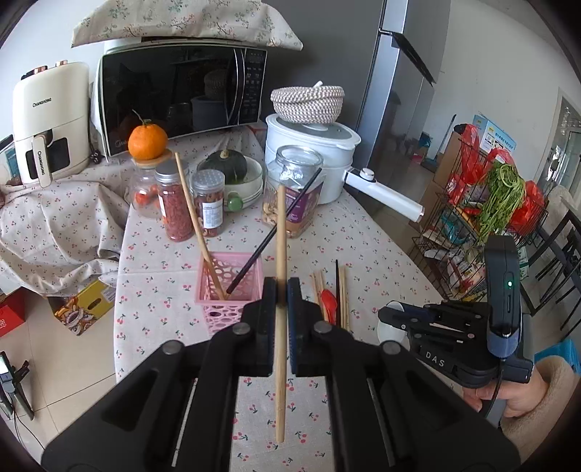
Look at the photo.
**Question:** For this image, determine the depth of the spot at pixel (181, 385). Round it.
**Answer:** Roughly 5 cm.

**Question:** For this image, determine the depth of the spot at pixel (140, 104). Round it.
**Answer:** Roughly 37 cm.

**Question:** For this image, determine the depth of the spot at pixel (112, 130). Round it.
**Answer:** Roughly 35 cm.

**Question:** For this image, determine the depth of the spot at pixel (125, 113). Round it.
**Answer:** Roughly 35 cm.

**Question:** For this image, determine the depth of the spot at pixel (373, 328). Round it.
**Answer:** Roughly 32 cm.

**Question:** For this image, determine the depth of the spot at pixel (195, 259). Round it.
**Answer:** Roughly 38 cm.

**Question:** Camera-to-spot at pixel (174, 214) range? Round it.
**Answer:** It's 36 cm away.

**Question:** how far apart the spot at pixel (373, 328) and the spot at pixel (195, 259)
Round it.
**Answer:** Roughly 33 cm.

